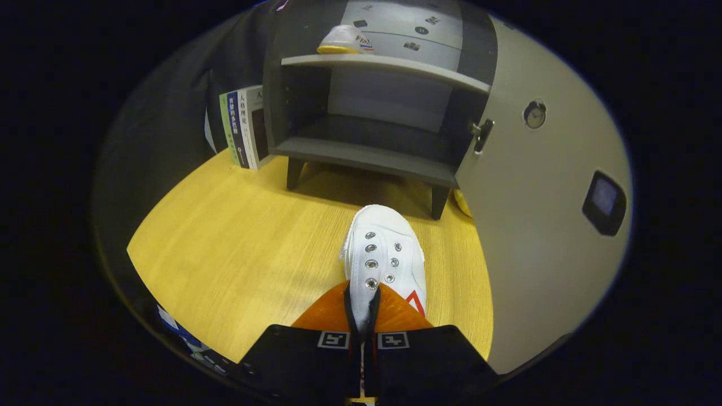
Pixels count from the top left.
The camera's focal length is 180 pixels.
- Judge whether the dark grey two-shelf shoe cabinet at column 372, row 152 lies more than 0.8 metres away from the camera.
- No.
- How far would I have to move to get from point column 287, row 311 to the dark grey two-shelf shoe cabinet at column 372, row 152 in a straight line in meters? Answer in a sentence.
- The distance from point column 287, row 311 to the dark grey two-shelf shoe cabinet at column 372, row 152 is 0.326 metres.
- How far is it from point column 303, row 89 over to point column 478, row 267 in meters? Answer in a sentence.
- From point column 303, row 89 to point column 478, row 267 it is 0.546 metres.
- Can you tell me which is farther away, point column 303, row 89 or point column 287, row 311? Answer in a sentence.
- Of point column 303, row 89 and point column 287, row 311, the one sitting further away is point column 303, row 89.
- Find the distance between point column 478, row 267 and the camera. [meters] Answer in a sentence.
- From the viewpoint of this photo, point column 478, row 267 is 0.297 metres away.
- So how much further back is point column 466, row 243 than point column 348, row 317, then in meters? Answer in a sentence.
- From the camera, point column 466, row 243 is more distant than point column 348, row 317 by 0.249 metres.
